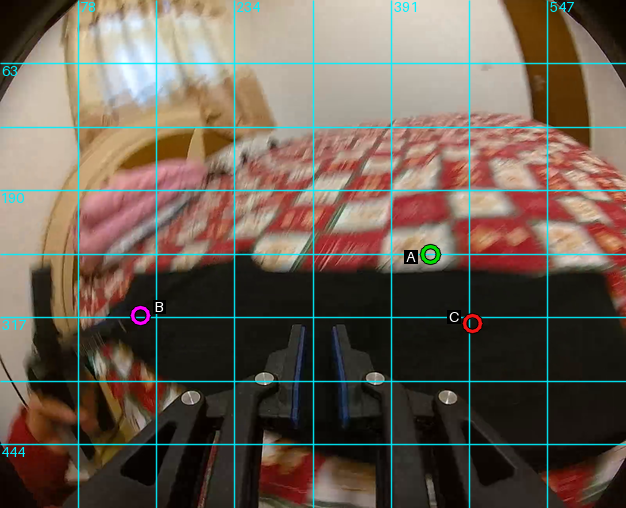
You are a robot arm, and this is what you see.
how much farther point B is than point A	6 cm
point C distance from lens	14 cm
